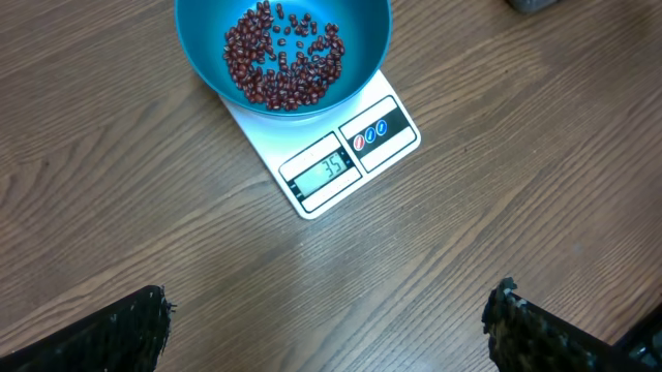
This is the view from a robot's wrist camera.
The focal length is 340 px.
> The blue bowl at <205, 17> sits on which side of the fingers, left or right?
Left.
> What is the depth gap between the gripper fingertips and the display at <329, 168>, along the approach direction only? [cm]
23.7 cm.
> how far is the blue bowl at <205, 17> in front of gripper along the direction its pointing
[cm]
24.9 cm.
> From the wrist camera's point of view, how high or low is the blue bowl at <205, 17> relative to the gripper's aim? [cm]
Up 7.7 cm.
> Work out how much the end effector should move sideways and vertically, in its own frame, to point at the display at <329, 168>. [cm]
Left 0.3 cm; down 5.9 cm.
